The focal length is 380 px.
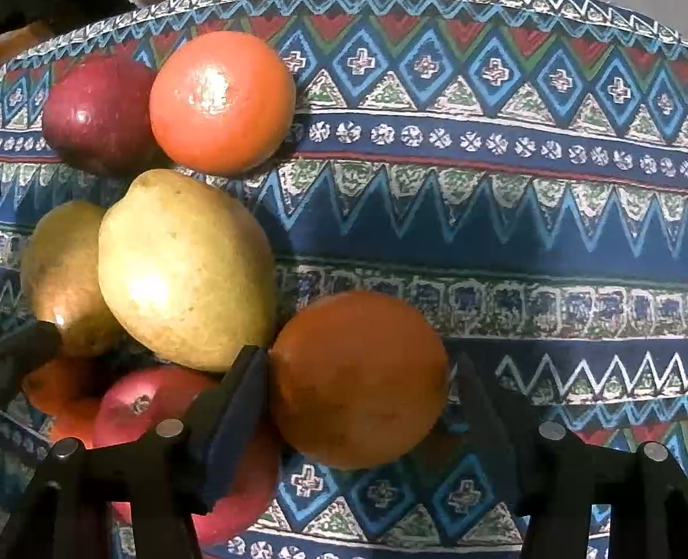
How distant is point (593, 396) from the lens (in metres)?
0.14

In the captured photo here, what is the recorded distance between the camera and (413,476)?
149 millimetres

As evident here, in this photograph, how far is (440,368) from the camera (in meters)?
0.12

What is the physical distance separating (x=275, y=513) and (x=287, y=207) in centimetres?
14.6

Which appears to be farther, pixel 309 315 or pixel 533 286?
pixel 533 286

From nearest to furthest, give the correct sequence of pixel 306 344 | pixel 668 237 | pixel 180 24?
pixel 306 344, pixel 668 237, pixel 180 24

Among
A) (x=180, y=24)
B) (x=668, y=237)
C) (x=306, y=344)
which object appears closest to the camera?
(x=306, y=344)

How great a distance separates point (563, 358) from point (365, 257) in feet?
0.33

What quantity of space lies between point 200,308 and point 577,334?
0.16 metres

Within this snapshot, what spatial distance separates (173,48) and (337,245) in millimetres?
164

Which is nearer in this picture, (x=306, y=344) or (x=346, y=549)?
(x=306, y=344)

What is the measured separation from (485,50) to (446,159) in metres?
0.07

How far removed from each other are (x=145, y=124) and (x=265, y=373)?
0.13 metres

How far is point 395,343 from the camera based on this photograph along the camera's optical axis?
0.11m

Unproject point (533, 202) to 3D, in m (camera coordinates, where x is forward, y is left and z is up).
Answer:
(0.159, -0.088, 0.036)

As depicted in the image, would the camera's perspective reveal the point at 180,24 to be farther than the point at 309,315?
Yes

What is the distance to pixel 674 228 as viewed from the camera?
0.14m

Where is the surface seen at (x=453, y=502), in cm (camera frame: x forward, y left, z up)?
(14.3, -4.7, -10.0)

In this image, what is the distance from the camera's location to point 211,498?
0.227 ft

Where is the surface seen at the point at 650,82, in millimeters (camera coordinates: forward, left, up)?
(140, -173, 110)

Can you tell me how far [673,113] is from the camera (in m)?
0.14

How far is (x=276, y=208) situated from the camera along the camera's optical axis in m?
0.18

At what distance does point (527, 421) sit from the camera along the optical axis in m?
0.08
